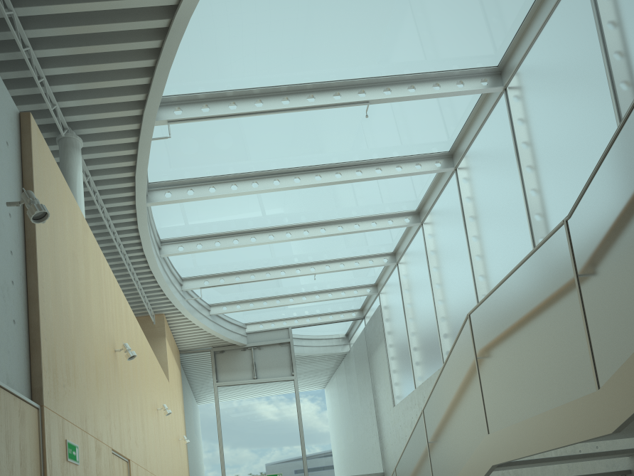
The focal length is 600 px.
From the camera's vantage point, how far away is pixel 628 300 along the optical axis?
3.03 m

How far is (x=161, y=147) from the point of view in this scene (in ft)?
26.6

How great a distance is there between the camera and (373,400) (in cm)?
1473

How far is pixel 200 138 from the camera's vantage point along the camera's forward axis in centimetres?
811

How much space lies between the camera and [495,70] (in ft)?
26.6

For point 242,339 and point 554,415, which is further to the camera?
point 242,339

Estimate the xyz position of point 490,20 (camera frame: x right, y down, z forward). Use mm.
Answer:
(1826, -2160, 7363)

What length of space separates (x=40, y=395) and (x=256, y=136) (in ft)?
17.0

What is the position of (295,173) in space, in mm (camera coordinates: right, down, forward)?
(-308, -846, 9229)

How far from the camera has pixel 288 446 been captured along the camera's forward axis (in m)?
14.0

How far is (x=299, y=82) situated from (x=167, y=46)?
77.9 inches

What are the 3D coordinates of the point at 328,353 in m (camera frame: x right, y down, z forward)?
(0.30, 2.81, 15.16)

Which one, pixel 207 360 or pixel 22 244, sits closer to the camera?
pixel 22 244

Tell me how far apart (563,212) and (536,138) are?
1027 millimetres

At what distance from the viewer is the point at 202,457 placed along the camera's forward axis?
44.6 feet

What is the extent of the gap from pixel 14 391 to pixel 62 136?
12.6 feet

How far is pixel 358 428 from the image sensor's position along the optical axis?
47.1ft

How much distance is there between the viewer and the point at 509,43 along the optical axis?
25.4 feet

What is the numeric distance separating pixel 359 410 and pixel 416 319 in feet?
13.8

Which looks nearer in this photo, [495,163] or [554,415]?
[554,415]

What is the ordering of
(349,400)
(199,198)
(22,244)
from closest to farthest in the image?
(22,244), (199,198), (349,400)

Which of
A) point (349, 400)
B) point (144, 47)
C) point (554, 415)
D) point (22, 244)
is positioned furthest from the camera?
point (349, 400)

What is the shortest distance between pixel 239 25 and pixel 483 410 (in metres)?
4.36
